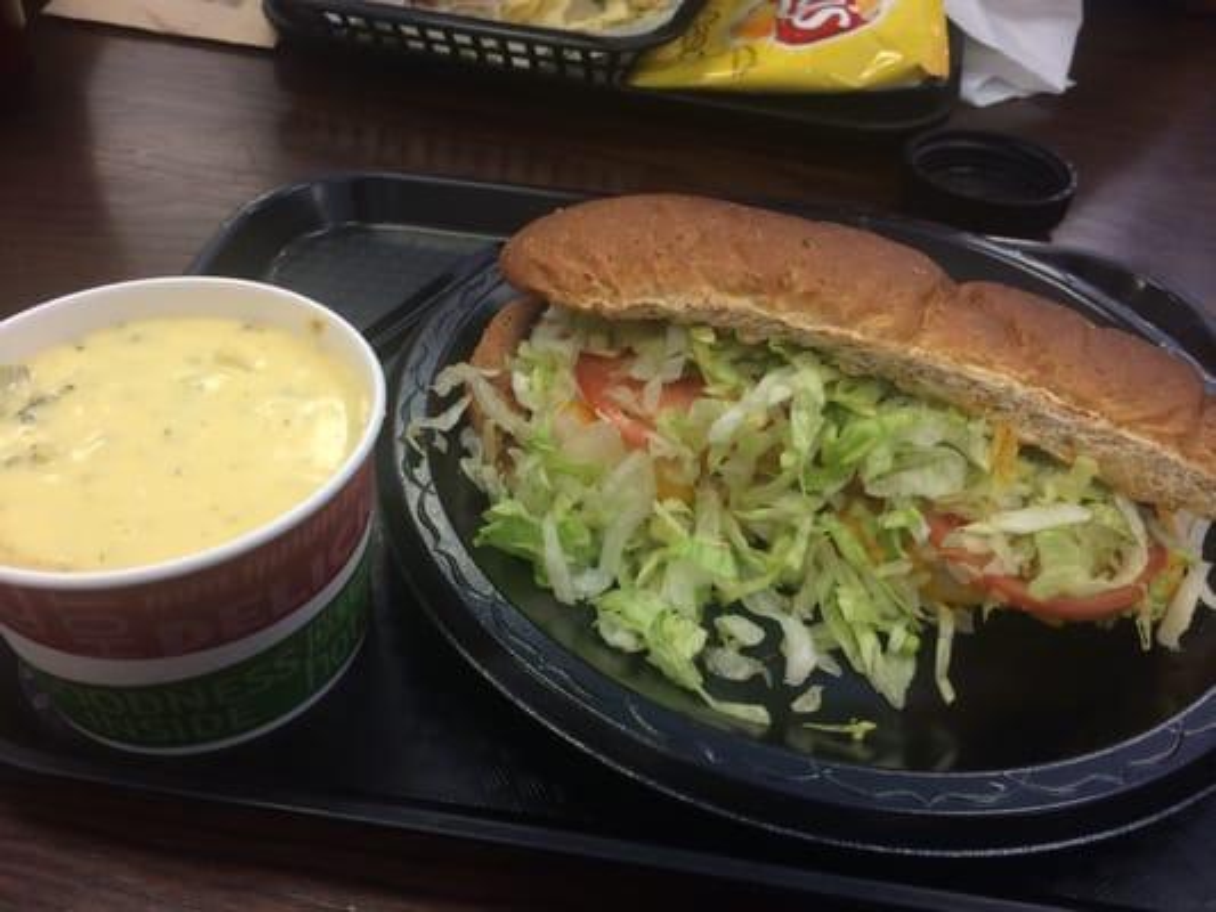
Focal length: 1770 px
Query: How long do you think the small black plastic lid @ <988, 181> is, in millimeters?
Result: Approximately 59 millimeters.
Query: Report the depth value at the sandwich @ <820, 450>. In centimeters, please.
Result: Approximately 48.4 centimeters.
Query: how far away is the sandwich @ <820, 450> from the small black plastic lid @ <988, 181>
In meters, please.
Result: Approximately 0.192 meters.
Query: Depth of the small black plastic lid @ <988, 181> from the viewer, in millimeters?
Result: Approximately 631 millimeters.
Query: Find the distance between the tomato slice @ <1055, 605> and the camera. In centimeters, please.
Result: Approximately 46.5 centimeters.
